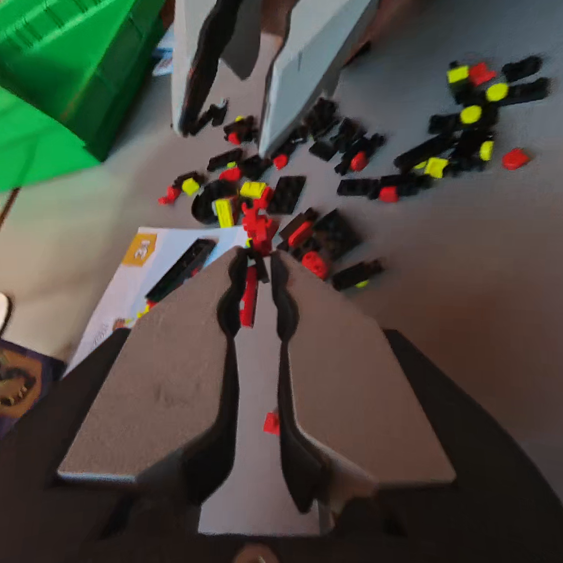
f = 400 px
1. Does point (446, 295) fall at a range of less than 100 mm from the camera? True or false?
False.
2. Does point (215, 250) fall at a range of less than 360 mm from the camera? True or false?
True.
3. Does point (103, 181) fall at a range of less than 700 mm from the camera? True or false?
True.
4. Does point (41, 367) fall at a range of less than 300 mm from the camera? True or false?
True.
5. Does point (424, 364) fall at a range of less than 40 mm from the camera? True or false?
False.
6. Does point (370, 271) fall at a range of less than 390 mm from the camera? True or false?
True.
